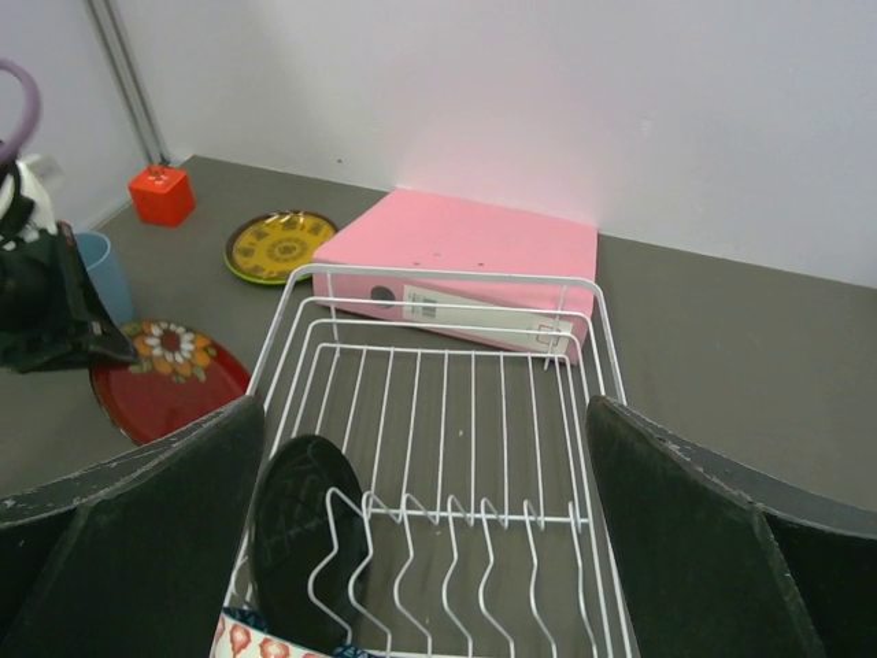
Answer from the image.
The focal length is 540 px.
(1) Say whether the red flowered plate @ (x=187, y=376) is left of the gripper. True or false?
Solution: True.
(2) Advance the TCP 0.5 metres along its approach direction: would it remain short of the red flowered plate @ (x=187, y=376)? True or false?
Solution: False.
